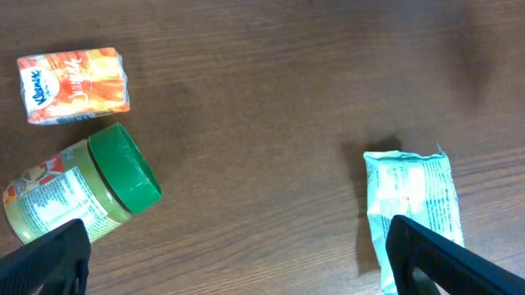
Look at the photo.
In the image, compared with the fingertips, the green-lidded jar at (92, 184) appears higher.
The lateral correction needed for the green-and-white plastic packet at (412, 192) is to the right.
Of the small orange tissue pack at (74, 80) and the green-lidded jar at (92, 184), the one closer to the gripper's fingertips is the green-lidded jar.
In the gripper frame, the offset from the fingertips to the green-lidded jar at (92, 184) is 92 mm to the left, 44 mm down and 84 mm forward.
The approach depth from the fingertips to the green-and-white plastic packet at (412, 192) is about 141 mm.
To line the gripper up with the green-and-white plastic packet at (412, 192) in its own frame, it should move 151 mm to the right and 95 mm down.
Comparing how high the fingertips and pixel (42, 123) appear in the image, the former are lower.
